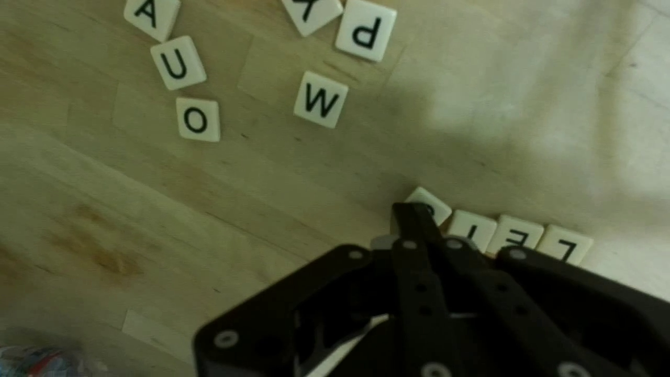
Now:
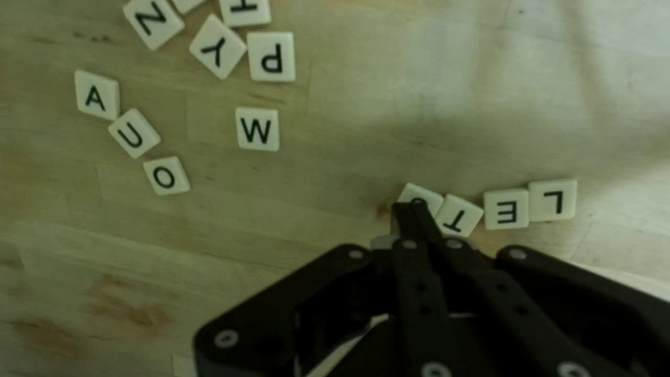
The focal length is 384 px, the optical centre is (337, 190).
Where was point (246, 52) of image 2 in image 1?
[340, 16]
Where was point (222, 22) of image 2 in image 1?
out of view
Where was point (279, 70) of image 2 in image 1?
[369, 46]
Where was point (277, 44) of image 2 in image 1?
[378, 18]
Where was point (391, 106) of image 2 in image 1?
[467, 119]
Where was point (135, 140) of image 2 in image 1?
[177, 71]
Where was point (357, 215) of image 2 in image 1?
[387, 218]
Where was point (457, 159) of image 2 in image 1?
[510, 191]
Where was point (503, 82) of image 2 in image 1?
[586, 129]
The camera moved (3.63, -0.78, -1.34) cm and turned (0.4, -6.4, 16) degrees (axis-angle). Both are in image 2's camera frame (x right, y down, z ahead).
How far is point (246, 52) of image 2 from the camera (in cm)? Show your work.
Match in image 1: (340, 16)
Lens distortion: small
With the camera's turn undone = (340, 16) rotated by (-0.4, 6.4, -16) degrees = (335, 19)
Parallax in x = 335 - 246 = 89 px
Pixels from centre = 335 - 337 = -2 px
Depth = (focal length · move right - pixels from centre · move ahead) / parallax = (384 · 3.63 - (-2) · (-1.34)) / 89 = (1393.92 - 2.68) / 89 = 1391.24 / 89 = 15.6 cm
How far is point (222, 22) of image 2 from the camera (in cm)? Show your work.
Match in image 1: out of view, so can't triangulate
Estimated depth ≈ 15.3 cm
